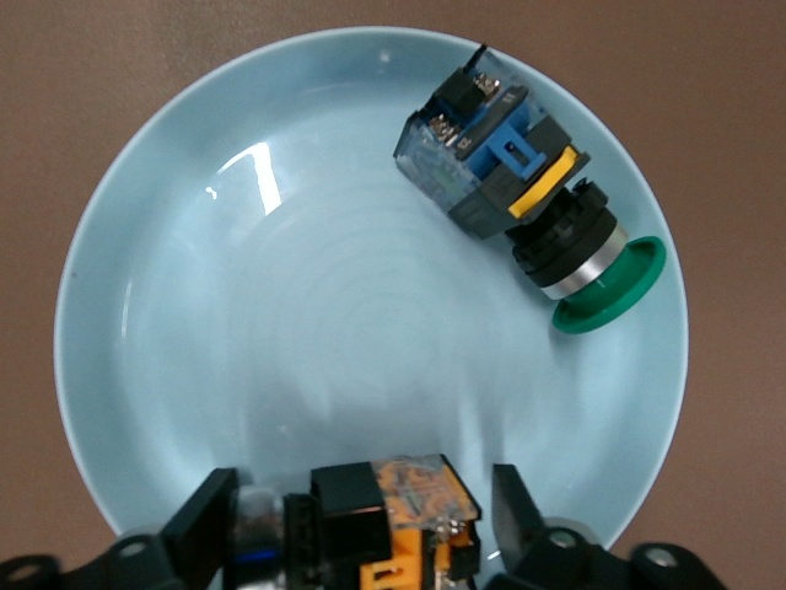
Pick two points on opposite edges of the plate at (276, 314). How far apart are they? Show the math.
Actual span: about 18.1 cm
Edges: (65, 269), (684, 304)
Span in pixels = sqrt((684 - 65)^2 + (304 - 269)^2) = 620 px
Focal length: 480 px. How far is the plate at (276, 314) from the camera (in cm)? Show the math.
Depth = focal length * actual span / span in pixels = 480 * 18.1 / 620 = 14.0 cm
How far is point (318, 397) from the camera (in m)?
0.155
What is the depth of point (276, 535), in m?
0.120
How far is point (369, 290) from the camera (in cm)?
15.6
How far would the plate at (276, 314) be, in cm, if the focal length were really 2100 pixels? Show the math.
Depth = focal length * actual span / span in pixels = 2100 * 18.1 / 620 = 61.3 cm
